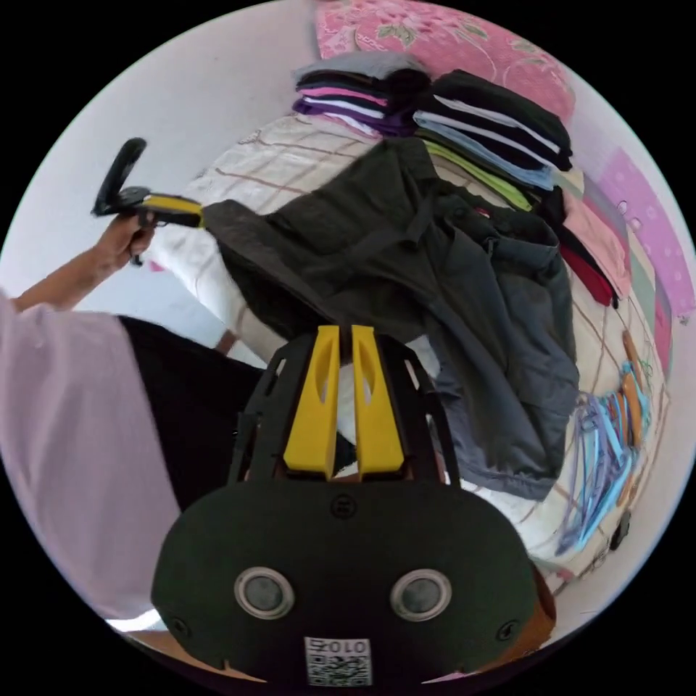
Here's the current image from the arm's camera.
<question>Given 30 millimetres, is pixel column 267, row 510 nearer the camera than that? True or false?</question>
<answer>false</answer>
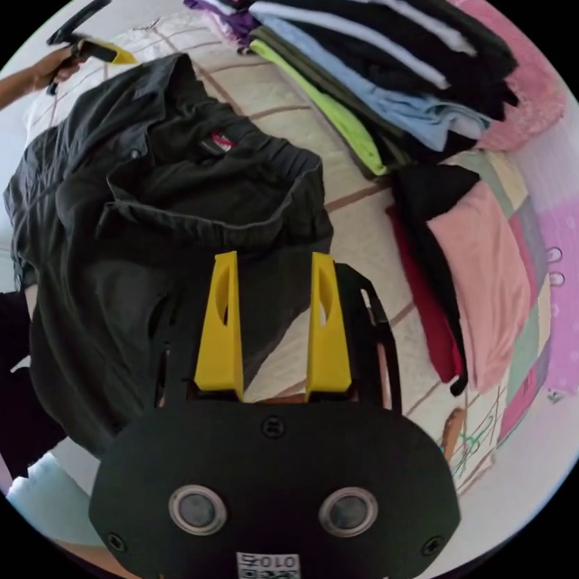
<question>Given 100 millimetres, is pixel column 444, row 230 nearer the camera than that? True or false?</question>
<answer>false</answer>
